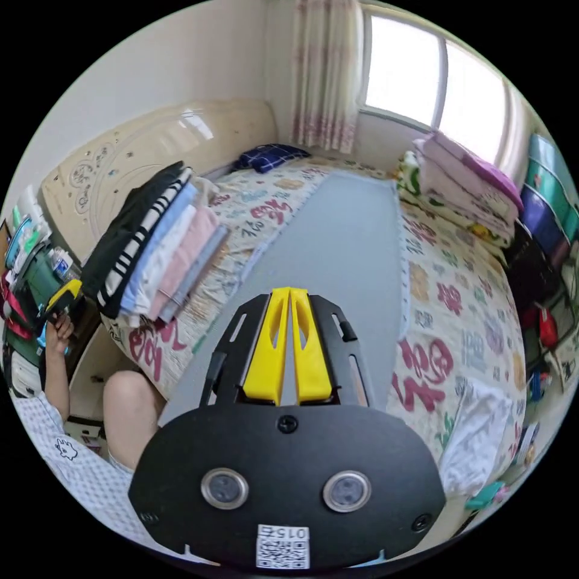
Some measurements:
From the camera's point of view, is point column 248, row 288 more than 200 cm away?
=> no
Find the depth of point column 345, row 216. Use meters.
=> 0.979 m
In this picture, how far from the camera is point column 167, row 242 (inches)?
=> 21.0 in
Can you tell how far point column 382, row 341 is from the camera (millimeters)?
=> 557 mm
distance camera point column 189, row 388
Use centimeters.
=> 47.2 cm
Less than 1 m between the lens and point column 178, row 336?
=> yes
